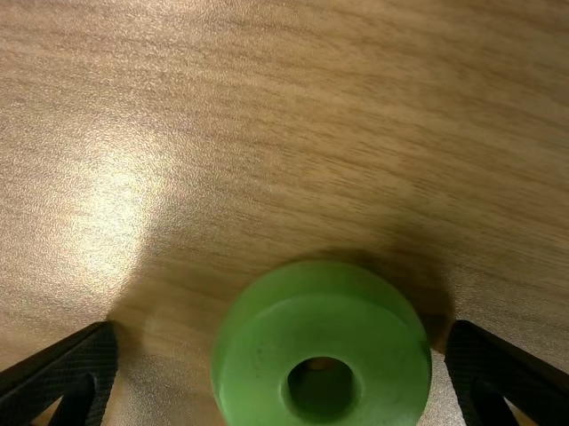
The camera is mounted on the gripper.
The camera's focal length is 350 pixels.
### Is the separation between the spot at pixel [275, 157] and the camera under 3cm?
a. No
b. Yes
a. No

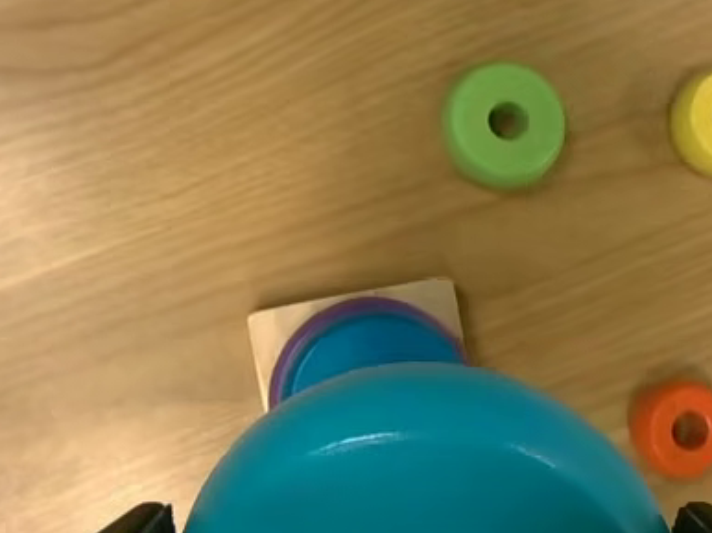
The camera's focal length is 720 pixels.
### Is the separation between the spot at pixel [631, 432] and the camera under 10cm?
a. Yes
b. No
b. No

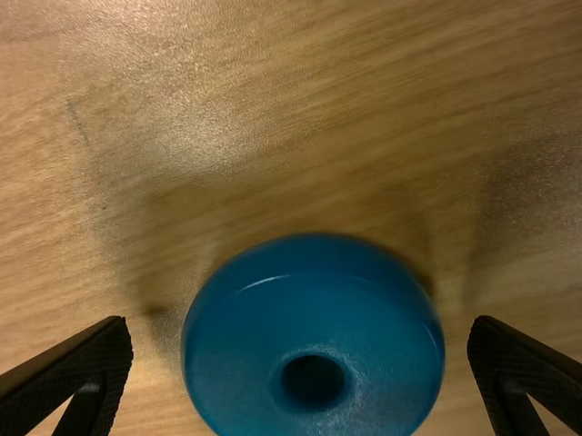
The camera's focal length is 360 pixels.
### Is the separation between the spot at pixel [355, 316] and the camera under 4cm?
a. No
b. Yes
a. No

